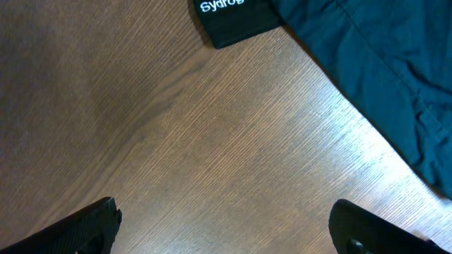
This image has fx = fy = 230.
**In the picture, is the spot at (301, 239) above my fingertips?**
No.

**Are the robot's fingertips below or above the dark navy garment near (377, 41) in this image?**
The robot's fingertips appear below the dark navy garment near (377, 41) in the image.

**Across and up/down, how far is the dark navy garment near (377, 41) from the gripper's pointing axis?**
It's 14.3 cm right and 5.5 cm up in the gripper's frame.

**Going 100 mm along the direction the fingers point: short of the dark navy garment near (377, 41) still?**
Yes

